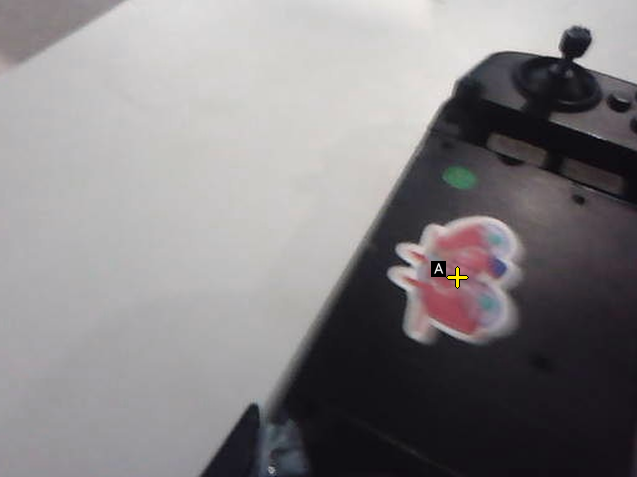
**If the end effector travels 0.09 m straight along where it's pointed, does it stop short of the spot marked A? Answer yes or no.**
No.

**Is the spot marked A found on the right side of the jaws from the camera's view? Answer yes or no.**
Yes.

